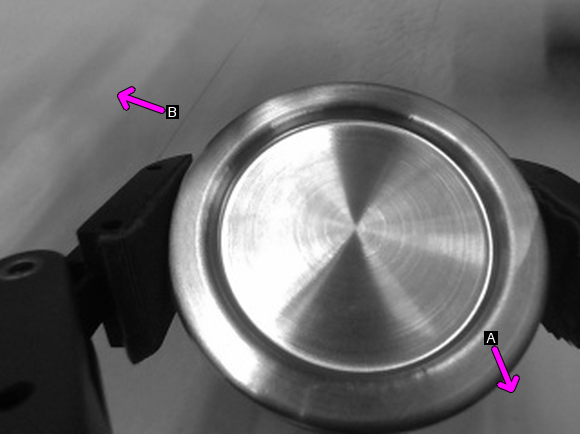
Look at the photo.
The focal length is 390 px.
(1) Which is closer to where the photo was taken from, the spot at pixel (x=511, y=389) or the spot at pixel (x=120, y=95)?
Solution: spot at pixel (x=511, y=389)
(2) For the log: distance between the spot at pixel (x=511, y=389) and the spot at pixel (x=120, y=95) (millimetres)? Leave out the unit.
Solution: 193
